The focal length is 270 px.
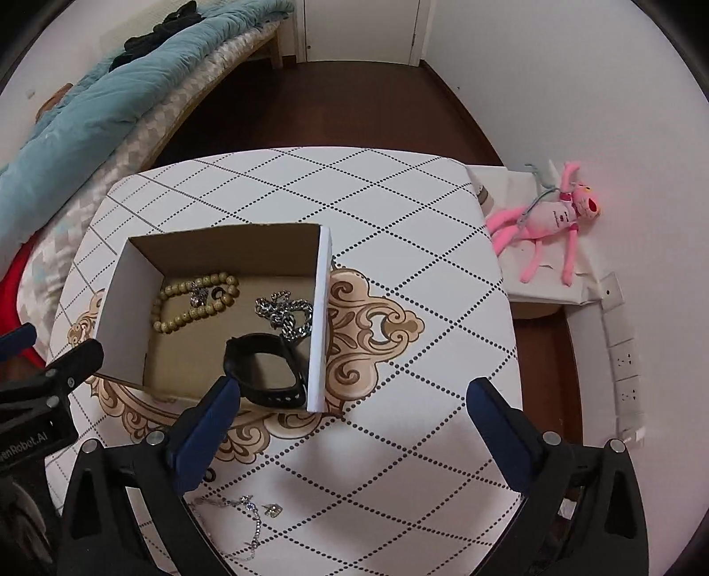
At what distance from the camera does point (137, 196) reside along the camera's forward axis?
28.3 centimetres

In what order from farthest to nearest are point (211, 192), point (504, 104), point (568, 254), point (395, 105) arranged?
point (395, 105)
point (504, 104)
point (568, 254)
point (211, 192)

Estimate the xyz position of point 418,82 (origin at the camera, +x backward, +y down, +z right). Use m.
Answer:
(-1.341, -1.453, 0.439)

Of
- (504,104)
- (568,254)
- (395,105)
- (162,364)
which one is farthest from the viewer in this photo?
(395,105)

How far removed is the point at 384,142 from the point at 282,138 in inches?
16.96

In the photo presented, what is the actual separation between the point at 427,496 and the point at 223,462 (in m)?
0.17

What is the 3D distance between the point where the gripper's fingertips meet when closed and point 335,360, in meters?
0.09

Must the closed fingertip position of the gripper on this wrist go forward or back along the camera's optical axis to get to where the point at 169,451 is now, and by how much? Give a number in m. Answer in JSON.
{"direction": "back", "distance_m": 0.073}

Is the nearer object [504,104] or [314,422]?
[314,422]

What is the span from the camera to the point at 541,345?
0.68 m

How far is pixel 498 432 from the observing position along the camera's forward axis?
0.248ft

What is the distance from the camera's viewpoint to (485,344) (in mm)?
223

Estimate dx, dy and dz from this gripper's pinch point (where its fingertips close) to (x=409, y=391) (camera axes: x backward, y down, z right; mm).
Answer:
(-76, 35, 44)

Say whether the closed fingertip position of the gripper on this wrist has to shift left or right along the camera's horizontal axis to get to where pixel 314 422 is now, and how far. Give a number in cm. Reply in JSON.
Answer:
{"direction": "left", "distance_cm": 3.0}

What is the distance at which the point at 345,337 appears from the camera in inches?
8.71

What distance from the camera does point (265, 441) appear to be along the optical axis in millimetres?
185

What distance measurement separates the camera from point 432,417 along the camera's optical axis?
198 mm

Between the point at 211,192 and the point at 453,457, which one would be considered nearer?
the point at 453,457

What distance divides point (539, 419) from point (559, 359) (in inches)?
7.69

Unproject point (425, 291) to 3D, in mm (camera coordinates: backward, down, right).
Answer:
(-240, -9, 66)

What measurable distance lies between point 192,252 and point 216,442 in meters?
0.17

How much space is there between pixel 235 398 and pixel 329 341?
0.409ft

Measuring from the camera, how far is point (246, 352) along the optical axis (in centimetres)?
20.2

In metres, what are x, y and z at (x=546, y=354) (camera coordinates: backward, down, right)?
(-0.669, 0.161, 0.590)

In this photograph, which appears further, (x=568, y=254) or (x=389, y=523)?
(x=568, y=254)

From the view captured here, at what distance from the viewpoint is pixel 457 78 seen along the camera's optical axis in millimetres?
1055

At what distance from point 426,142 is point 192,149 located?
42.46 inches
